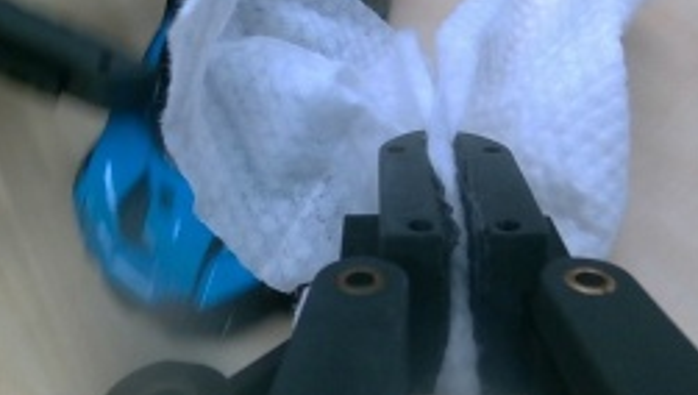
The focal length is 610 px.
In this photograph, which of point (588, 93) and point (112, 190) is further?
point (112, 190)

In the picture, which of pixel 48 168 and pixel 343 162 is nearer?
pixel 343 162

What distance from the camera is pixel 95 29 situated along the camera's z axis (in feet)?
0.747

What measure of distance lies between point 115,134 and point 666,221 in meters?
0.130

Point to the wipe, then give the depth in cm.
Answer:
[412,126], 9.8 cm

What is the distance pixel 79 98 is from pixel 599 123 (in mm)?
117

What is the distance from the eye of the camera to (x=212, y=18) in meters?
0.103

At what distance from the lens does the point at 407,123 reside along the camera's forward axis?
3.87 inches

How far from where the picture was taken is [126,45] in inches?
8.52

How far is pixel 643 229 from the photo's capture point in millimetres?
126

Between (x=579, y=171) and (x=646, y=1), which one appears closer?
(x=579, y=171)

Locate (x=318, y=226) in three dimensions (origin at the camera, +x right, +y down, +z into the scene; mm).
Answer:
(-5, 5, 103)

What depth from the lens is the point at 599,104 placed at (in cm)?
10.0

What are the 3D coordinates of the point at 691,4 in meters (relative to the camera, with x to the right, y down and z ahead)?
(0.091, -0.051, 0.151)

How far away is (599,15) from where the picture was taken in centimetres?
11.8

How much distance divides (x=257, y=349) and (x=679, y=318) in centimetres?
8.5

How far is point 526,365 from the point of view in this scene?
74mm

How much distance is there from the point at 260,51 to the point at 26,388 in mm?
107
